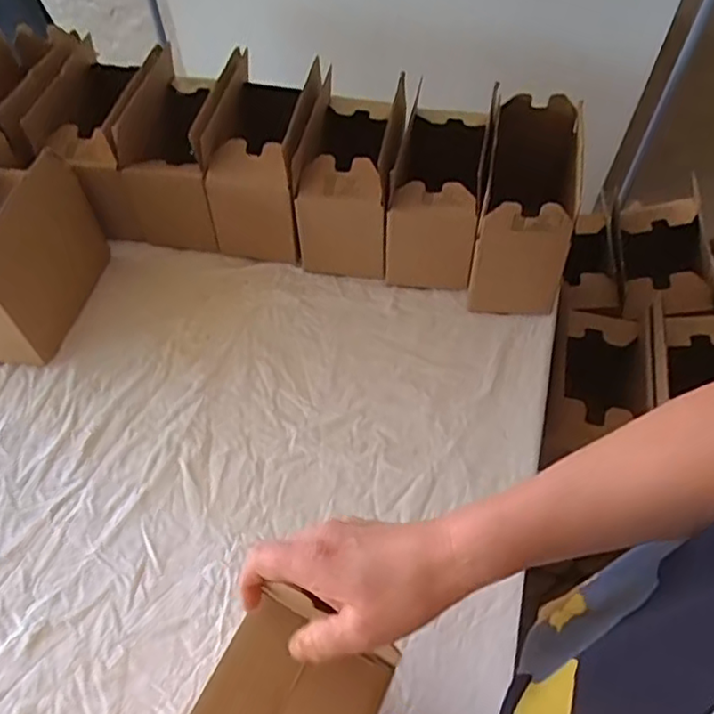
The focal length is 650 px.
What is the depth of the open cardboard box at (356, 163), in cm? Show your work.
Endpoints: (403, 73), (374, 279)
Real size ~ 27.1 cm
Apparent size = sqrt((403 - 374)**2 + (279 - 73)**2) = 208 px
Depth = focal length * real size / apparent size = 650 * 27.1 / 208 = 84.7 cm
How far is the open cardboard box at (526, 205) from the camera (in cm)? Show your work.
Endpoints: (555, 94), (514, 314)
Real size ~ 28.0 cm
Apparent size = sqrt((555 - 514)**2 + (314 - 94)**2) = 224 px
Depth = focal length * real size / apparent size = 650 * 28.0 / 224 = 81.2 cm
